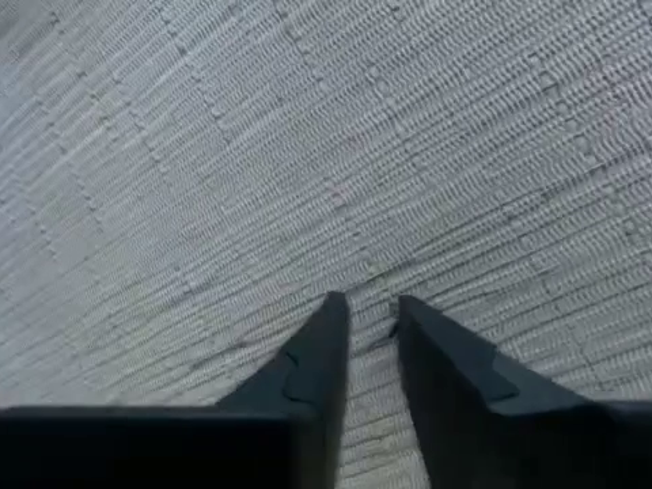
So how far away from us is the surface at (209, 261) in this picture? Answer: 135 mm
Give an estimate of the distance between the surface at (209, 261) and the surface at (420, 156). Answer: 70 mm
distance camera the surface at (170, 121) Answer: 136 mm
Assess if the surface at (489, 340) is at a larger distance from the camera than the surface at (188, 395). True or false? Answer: false
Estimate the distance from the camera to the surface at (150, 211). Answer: 142 mm
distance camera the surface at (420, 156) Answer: 109 mm
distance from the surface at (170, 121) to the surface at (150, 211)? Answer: 29 mm
